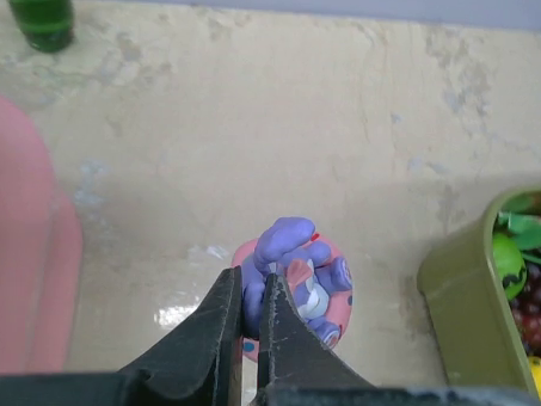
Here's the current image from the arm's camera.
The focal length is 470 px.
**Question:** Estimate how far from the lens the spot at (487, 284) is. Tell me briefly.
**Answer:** The depth is 432 millimetres.

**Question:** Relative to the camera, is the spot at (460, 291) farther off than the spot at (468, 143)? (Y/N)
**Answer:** N

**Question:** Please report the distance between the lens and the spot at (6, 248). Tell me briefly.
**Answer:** Looks like 313 millimetres.

